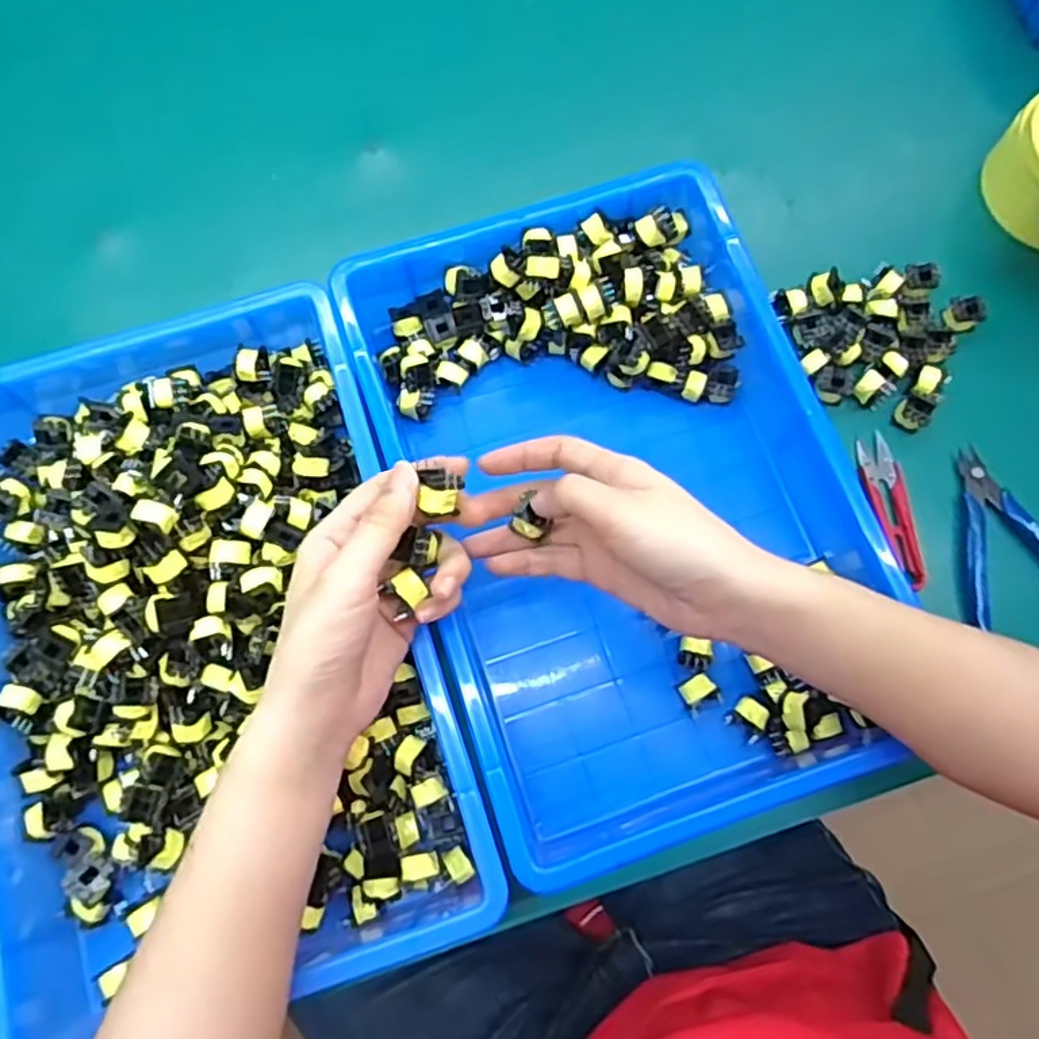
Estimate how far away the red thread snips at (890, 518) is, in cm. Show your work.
Endpoints: (858, 439), (918, 591)
Actual size ≈ 10.3 cm
Size in the image = √((918 − 858)² + (591 − 439)²) = 163 px
Focal length ≈ 760 px
Distance = focal length × actual size / size in the image = 760 × 10.3 / 163 = 48.0 cm
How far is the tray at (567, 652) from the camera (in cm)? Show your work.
Endpoints: (539, 204), (736, 822)
Actual size ≈ 38.3 cm
Size in the image = √((736 − 539)² + (822 − 204)²) = 649 px
Distance = focal length × actual size / size in the image = 760 × 38.3 / 649 = 44.9 cm
